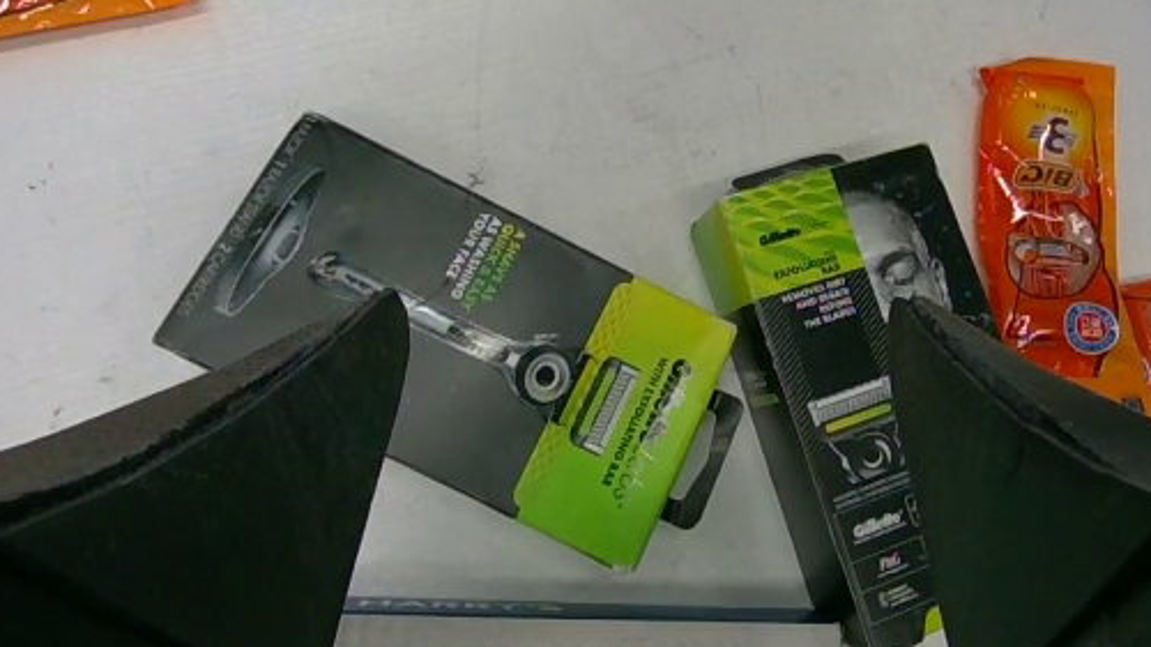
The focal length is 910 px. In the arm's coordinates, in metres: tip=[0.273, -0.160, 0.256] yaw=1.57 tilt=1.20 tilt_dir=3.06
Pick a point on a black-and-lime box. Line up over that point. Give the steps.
Black-and-lime box: pixel (560, 385)
Going straight down, the gripper lands at: (557, 405)
Offset right in the picture ≈ 0.001 m
Offset up in the picture ≈ 0.007 m
Picture right, in the arm's axes = (cos(yaw), sin(yaw)) = (cos(1.57), sin(1.57)) = (0.001, 1.000)
Picture up, in the arm's axes = (-sin(yaw), cos(yaw)) = (-1.000, 0.001)
Move = offset right · picture right + offset up · picture up = 0.001 · (0.001, 1.000) + 0.007 · (-1.000, 0.001) = (-0.007, 0.001) m
New position = tip + move = (0.273, -0.160) + (-0.007, 0.001) = (0.266, -0.159) m
Distance to move = √((-0.007)² + 0.001²) = 0.007 m
Lined up already (within 0.02 m)? 0.007 < 0.02, so yes
